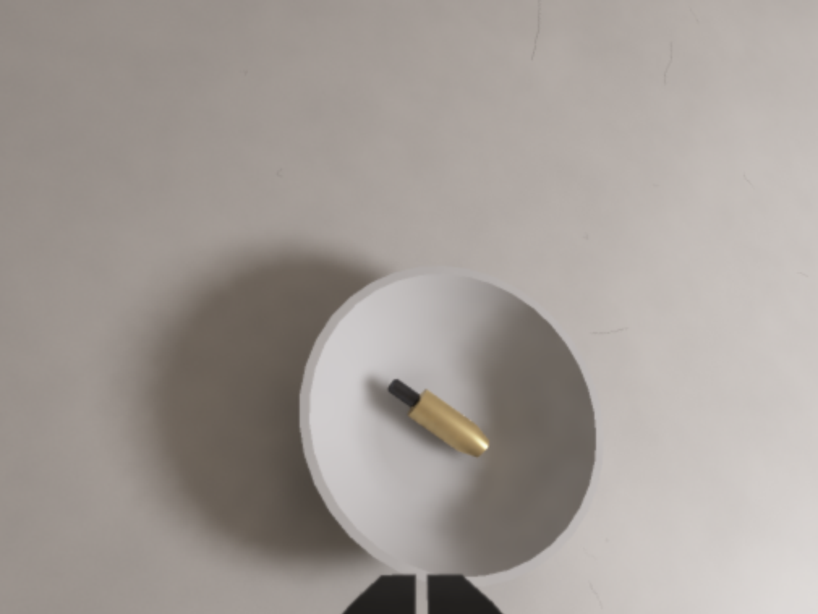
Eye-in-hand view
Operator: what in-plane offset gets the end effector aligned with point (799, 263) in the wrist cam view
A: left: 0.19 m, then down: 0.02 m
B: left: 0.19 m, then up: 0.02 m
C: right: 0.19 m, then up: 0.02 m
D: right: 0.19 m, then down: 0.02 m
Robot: C
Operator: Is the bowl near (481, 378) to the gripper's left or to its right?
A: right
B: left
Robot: A
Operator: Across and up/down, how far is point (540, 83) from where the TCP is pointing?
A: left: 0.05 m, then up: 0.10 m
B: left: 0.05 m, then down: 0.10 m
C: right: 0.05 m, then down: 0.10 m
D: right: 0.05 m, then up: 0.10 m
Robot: D
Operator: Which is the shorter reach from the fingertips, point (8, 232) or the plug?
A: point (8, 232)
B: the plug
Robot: B
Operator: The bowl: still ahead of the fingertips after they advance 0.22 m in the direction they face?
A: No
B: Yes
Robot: A
